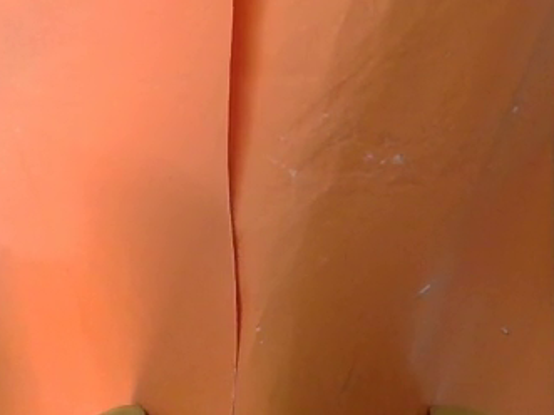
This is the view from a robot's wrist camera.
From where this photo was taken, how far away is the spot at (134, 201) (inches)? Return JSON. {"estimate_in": 3.4}
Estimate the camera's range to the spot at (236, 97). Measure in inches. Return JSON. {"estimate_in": 2.8}
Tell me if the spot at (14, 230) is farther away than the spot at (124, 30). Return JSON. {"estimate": true}
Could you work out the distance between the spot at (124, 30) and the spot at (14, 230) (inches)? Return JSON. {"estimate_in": 1.9}
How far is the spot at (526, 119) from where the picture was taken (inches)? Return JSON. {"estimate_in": 3.4}
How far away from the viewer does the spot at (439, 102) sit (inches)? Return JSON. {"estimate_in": 2.8}
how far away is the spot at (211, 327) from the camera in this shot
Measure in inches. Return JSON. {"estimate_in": 2.9}
